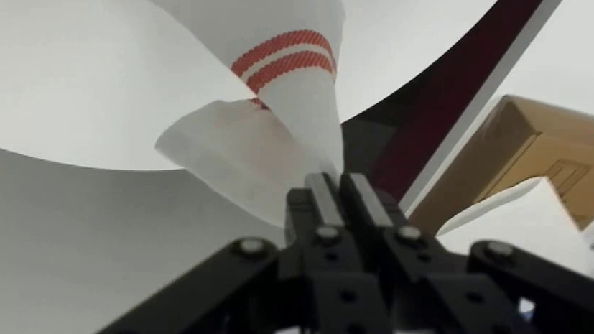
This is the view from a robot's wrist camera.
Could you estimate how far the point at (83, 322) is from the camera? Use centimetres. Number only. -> 76.7
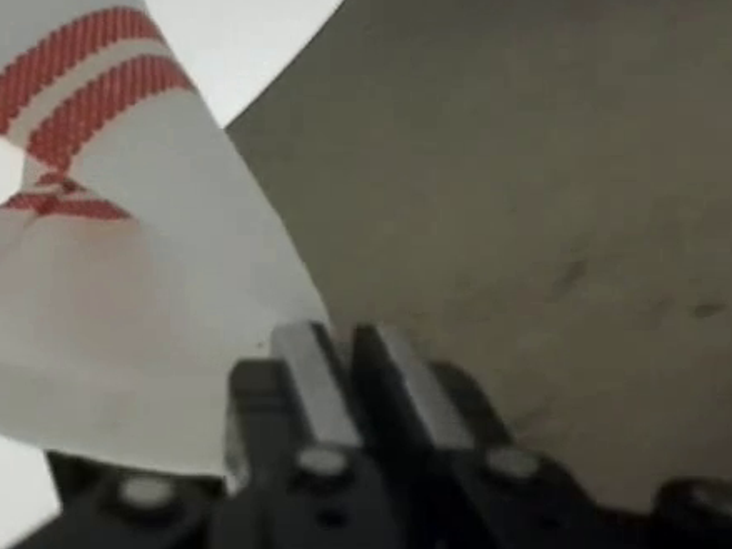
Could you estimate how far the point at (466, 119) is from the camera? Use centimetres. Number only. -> 147.9
